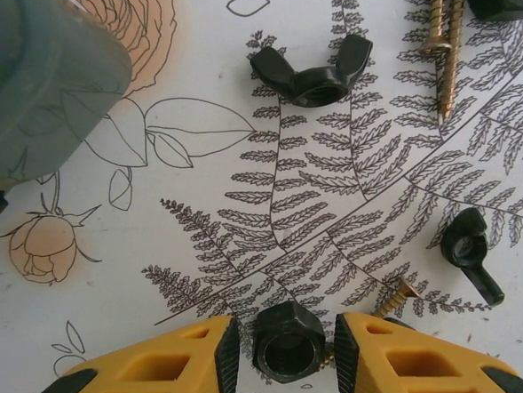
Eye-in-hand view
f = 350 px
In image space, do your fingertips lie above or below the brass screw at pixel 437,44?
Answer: In the photo, the fingertips are below the brass screw at pixel 437,44.
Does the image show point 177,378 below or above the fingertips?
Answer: In the image, point 177,378 is below the fingertips.
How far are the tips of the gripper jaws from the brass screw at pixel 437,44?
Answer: It measures 3.1 inches.
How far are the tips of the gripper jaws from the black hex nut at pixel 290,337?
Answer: It measures 0.2 inches.
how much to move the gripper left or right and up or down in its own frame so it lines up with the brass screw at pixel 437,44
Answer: Move the gripper 1.3 inches right and 2.8 inches up.
